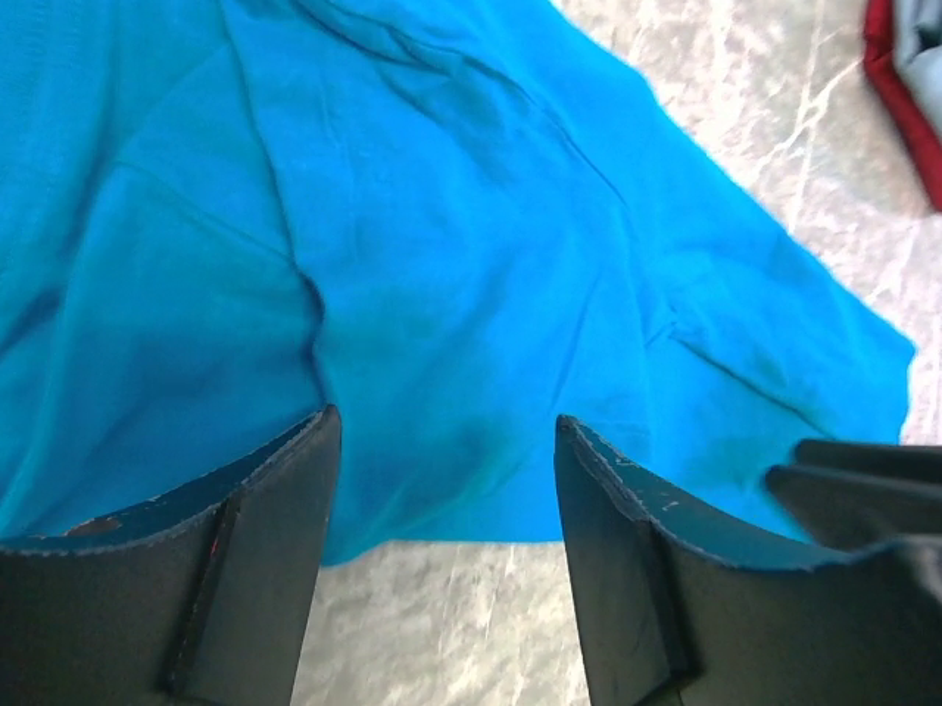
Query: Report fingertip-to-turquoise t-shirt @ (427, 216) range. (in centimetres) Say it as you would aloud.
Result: seven centimetres
